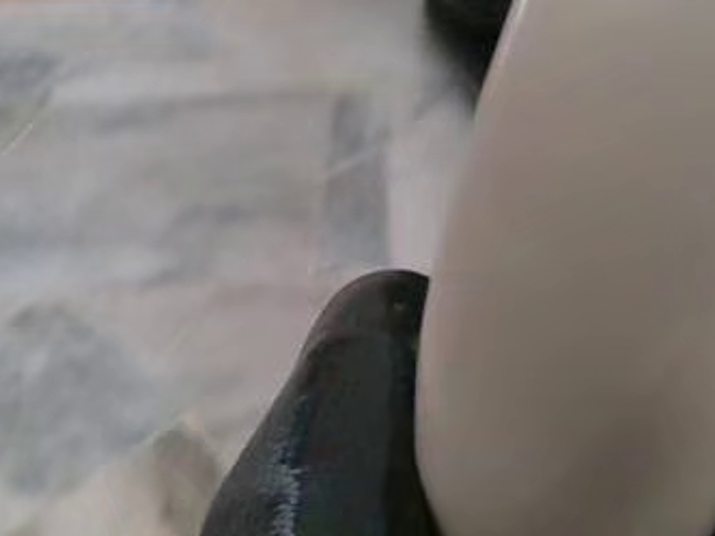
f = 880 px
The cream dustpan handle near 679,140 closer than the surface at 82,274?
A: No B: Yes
B
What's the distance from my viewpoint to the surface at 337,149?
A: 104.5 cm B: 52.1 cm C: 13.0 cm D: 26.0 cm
A
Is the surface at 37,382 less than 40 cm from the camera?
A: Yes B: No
B
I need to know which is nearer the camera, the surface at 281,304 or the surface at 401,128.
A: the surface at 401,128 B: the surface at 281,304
B
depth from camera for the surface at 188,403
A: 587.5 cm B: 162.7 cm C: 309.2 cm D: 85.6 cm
D
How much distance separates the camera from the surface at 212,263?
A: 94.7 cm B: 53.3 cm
A
